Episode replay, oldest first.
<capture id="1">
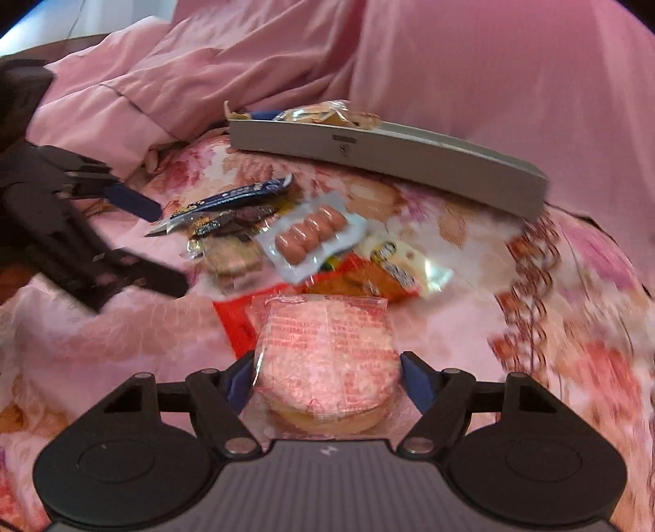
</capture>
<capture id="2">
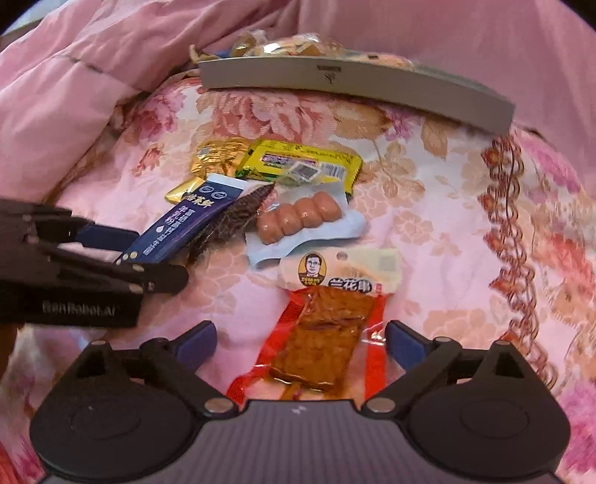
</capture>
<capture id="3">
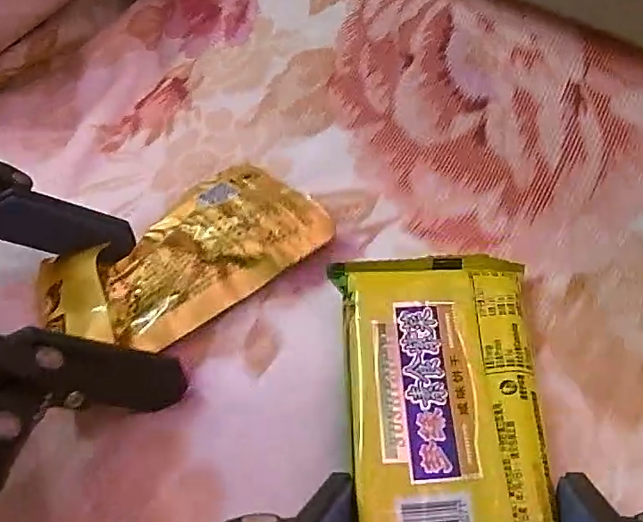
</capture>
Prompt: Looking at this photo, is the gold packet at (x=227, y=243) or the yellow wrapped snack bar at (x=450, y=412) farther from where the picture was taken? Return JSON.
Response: {"result": "gold packet"}

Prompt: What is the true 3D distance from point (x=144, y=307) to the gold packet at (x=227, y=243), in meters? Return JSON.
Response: {"result_m": 0.033}

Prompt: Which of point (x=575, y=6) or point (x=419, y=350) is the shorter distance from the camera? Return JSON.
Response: {"result": "point (x=419, y=350)"}

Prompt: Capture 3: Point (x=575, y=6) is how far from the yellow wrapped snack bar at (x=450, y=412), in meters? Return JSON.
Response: {"result_m": 0.131}

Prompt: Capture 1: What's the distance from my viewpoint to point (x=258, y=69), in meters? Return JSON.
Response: {"result_m": 0.389}

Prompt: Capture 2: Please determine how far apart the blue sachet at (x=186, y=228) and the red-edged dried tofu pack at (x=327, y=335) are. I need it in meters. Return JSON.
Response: {"result_m": 0.121}

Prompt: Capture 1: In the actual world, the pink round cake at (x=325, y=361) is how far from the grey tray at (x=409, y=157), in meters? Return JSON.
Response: {"result_m": 0.188}

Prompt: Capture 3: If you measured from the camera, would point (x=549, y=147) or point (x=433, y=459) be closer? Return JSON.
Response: {"result": "point (x=433, y=459)"}

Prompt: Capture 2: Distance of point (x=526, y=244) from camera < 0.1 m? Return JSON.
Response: {"result": false}

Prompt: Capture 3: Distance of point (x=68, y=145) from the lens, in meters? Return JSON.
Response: {"result_m": 0.286}

